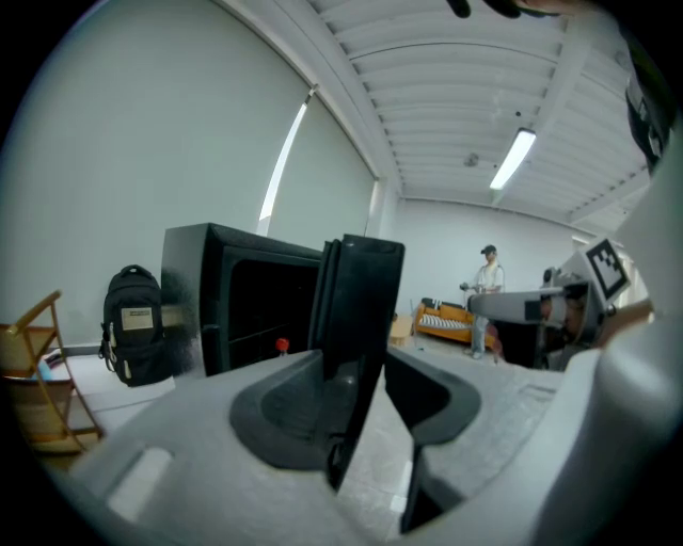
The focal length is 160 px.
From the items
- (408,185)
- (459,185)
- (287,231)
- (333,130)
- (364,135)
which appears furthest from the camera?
(408,185)

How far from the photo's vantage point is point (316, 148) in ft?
4.039

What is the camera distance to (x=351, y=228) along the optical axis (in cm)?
208.9

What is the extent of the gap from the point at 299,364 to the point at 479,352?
2828 mm

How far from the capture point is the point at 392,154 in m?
2.146

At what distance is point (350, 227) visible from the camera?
2.070m

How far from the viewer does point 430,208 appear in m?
3.005

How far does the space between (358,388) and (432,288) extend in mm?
3328

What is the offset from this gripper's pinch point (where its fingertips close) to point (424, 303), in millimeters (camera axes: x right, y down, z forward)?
(1472, 549, 2785)

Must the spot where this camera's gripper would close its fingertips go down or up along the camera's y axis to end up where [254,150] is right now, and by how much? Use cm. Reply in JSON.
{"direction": "up", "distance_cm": 82.2}

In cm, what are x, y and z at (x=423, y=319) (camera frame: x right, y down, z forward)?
(128.4, 80.2, 252.0)

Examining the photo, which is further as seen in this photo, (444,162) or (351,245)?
(444,162)

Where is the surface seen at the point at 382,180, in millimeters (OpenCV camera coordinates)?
(592, -1538, 2455)

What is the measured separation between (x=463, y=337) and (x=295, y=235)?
2.867m

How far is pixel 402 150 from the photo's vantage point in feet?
6.667

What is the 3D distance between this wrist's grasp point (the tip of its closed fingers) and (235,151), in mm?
1158

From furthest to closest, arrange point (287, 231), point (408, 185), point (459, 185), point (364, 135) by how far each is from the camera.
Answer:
point (408, 185) > point (459, 185) > point (364, 135) > point (287, 231)

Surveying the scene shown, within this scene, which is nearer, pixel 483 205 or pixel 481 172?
pixel 481 172

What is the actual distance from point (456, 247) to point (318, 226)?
108.33 inches

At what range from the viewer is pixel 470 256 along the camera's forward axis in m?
2.697

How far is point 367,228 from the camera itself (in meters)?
2.490

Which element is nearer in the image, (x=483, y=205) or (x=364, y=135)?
(x=364, y=135)

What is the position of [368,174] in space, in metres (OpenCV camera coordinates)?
(0.327, -1.496, 2.221)

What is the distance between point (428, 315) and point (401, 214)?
2087 mm

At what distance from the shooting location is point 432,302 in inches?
112.19

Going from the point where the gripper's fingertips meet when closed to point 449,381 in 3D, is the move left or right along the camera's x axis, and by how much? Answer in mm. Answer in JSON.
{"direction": "right", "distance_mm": 32}

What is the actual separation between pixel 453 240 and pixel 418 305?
1.466 m
